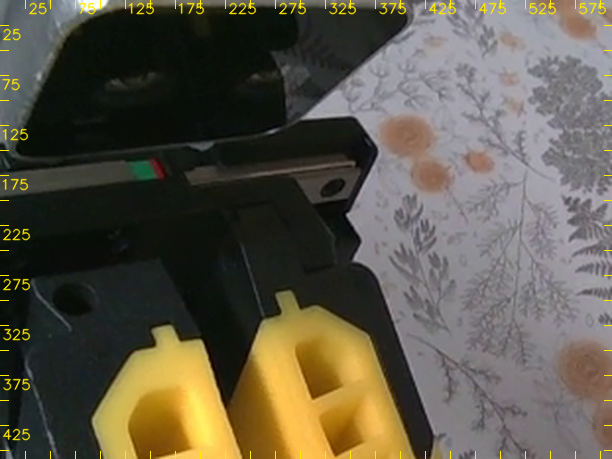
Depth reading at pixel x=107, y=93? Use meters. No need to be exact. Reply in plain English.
The depth of pixel x=107, y=93 is 0.10 metres.
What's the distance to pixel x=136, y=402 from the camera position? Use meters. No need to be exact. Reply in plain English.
From the viewpoint of this photo, pixel x=136, y=402 is 0.12 metres away.
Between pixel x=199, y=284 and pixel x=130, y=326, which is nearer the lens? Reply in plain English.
Comparing pixel x=130, y=326 with pixel x=199, y=284, the nearer to the camera is pixel x=130, y=326.
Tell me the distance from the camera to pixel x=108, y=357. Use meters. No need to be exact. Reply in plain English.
Judging by eye, pixel x=108, y=357 is 0.12 metres from the camera.
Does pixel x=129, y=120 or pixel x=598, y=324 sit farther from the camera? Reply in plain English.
Of the pair pixel x=129, y=120 and pixel x=598, y=324, the one farther out is pixel x=598, y=324.
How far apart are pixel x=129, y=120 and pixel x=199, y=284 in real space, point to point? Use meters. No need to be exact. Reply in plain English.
The actual distance between pixel x=129, y=120 and pixel x=199, y=284 is close to 0.05 metres.
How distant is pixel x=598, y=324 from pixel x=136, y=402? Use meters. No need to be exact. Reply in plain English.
Going straight from pixel x=136, y=402 to pixel x=598, y=324 covers 0.41 metres.
